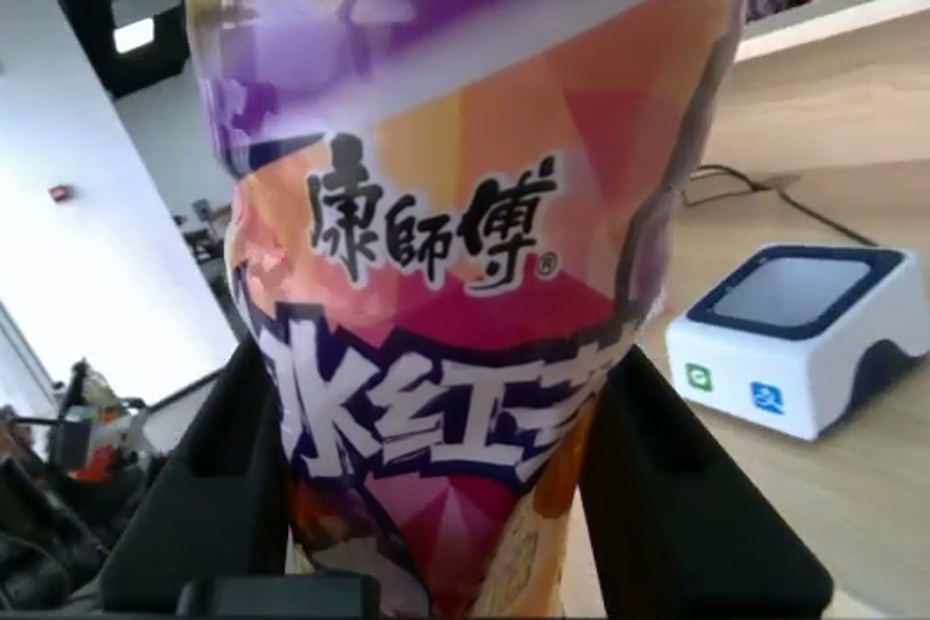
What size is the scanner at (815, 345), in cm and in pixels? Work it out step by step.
True span ~ 11.5 cm
Endpoints: (749, 257), (859, 404)
Span in the image = sqrt((859 - 749)**2 + (404 - 257)**2) = 184 px
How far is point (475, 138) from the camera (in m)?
0.056
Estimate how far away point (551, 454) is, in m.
0.080
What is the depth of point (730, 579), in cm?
6.4
